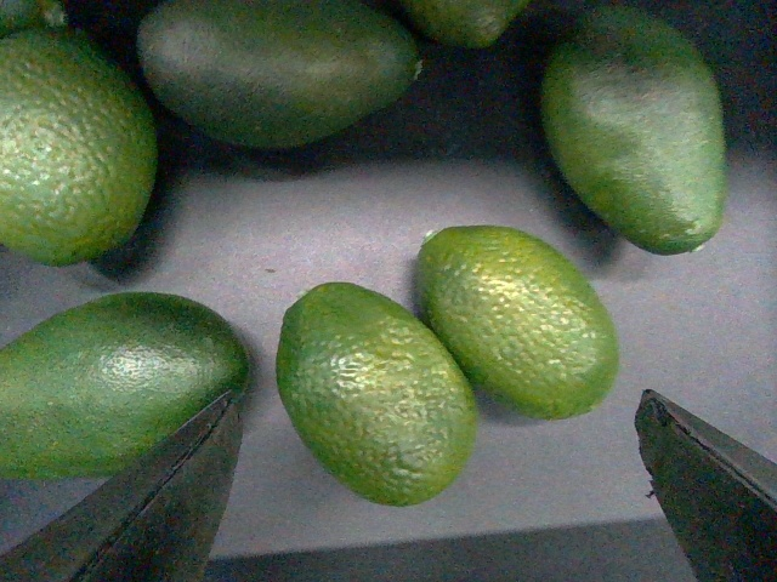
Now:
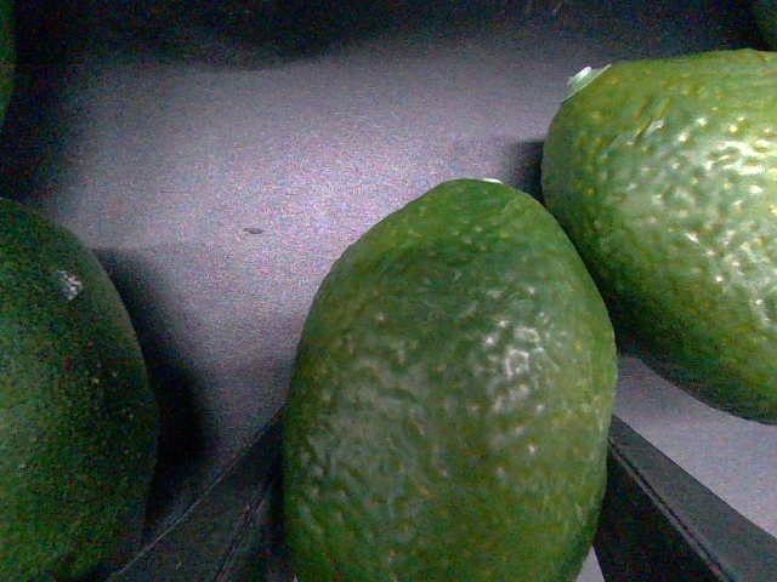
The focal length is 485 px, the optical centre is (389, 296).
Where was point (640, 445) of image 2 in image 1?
on the gripper
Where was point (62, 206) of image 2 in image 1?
[165, 253]
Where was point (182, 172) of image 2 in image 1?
[233, 237]
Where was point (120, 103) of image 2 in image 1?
[202, 198]
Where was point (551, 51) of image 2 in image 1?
[445, 176]
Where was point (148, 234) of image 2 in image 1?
[211, 270]
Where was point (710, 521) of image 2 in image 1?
on the gripper
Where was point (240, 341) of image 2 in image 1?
[259, 332]
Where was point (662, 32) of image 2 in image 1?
[509, 167]
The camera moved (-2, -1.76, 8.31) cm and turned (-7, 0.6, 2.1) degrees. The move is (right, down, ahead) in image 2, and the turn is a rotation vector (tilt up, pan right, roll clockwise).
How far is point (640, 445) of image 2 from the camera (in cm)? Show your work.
Same point in image 1: it moves with the camera, so can't triangulate
Depth by eye ≈ 7.8 cm
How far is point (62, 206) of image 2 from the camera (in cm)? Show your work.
Same point in image 1: (165, 253)
Lens distortion: small
With the camera's turn undone = (165, 253) rotated by (7, -0.6, -2.1) degrees = (152, 201)
Parallax in x = 152 - 62 = 90 px
Pixels from centre = 152 - 389 = -237 px
Depth = (focal length · move right - pixels from centre · move ahead) / parallax = (485 · (-2) - (-237) · 8.31) / 90 = (-970 - (-1969.47)) / 90 = 999.47 / 90 = 11.1 cm
